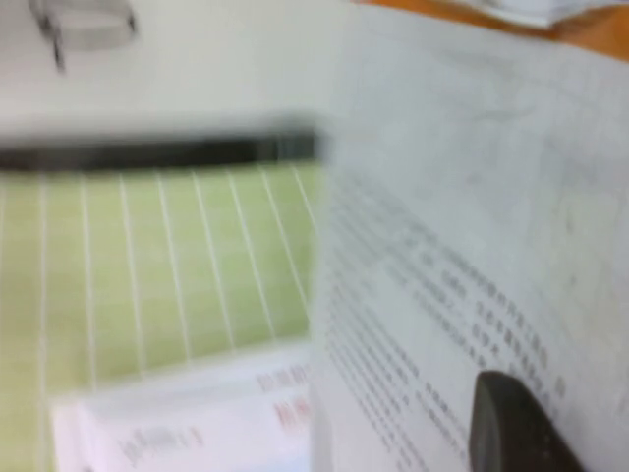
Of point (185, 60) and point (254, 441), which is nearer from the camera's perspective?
point (254, 441)

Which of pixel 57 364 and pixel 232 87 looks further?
pixel 232 87

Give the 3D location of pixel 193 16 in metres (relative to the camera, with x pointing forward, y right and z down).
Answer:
(0.679, -0.129, -0.258)

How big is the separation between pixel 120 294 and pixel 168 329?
6.3 centimetres

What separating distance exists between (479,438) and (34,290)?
1.798 ft

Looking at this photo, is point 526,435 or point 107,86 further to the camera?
point 107,86

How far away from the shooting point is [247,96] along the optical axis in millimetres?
772

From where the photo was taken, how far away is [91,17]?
2.105 ft

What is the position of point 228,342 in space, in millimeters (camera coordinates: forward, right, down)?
(570, -75, 96)

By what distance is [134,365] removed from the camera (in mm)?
540

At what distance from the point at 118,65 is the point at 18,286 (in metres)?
0.28

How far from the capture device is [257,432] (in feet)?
1.41

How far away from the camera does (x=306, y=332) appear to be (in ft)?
1.94

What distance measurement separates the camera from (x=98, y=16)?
2.113 ft

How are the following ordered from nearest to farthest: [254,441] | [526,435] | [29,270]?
[526,435] → [254,441] → [29,270]

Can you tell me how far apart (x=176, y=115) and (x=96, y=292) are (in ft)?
0.90

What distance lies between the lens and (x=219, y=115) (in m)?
0.78

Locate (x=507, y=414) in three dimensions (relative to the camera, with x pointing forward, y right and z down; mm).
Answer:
(92, 31, 26)

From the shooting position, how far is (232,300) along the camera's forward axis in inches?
23.73

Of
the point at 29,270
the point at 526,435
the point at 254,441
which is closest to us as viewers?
the point at 526,435

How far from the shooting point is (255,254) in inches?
25.51

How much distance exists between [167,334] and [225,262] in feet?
0.35

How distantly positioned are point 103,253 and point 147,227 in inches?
2.19
